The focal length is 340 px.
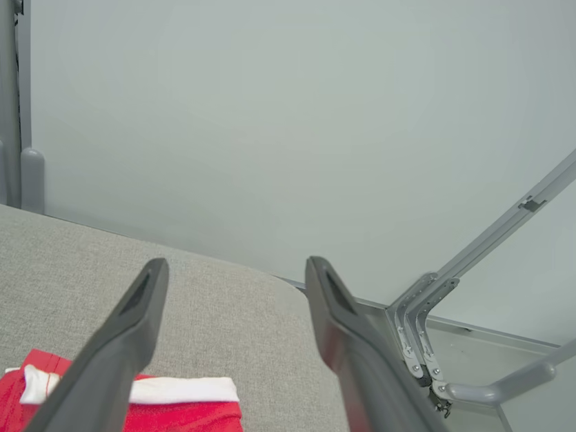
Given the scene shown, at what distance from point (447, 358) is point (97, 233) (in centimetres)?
104.7

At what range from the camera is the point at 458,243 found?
2.801 feet

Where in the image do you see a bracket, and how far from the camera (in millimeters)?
(414, 319), 1015 millimeters

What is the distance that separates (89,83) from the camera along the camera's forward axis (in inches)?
20.73

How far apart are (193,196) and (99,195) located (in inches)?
7.65

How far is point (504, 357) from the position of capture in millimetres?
1178

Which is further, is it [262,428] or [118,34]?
[118,34]

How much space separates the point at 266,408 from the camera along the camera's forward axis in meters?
0.297

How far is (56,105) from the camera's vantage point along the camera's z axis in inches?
21.13

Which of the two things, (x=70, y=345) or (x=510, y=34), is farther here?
(x=510, y=34)

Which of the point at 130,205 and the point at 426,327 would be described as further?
the point at 426,327

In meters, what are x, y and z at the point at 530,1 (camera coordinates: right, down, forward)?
(0.352, -0.314, 0.562)

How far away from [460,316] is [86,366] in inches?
45.19

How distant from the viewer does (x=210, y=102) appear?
1.896ft

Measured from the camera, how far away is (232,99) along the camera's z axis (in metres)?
0.580

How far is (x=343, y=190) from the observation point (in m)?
0.724

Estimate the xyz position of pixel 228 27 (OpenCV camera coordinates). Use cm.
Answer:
(-9.0, -28.2, 51.6)

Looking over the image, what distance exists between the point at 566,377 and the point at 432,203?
0.420 m
